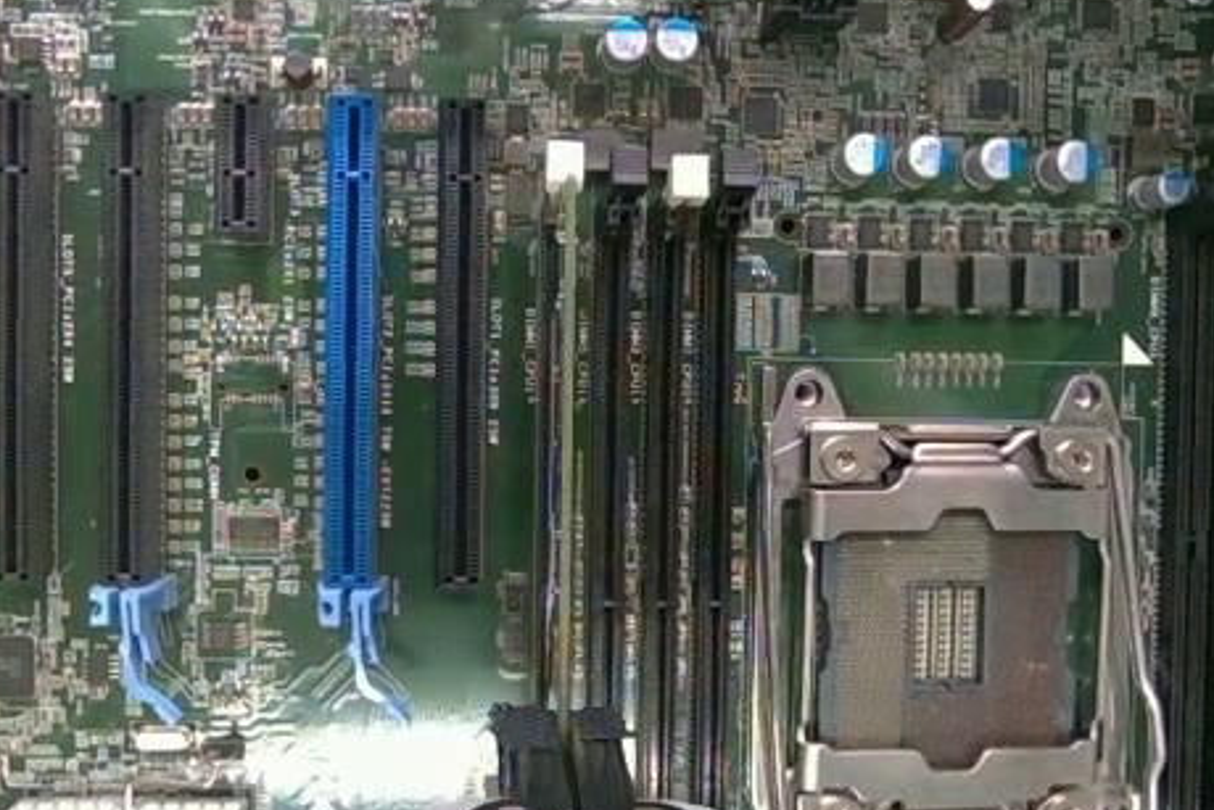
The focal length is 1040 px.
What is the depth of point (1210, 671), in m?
0.205
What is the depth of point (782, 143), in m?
0.201
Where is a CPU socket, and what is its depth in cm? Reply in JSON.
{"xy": [969, 687], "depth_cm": 20.2}
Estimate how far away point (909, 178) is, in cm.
19.9
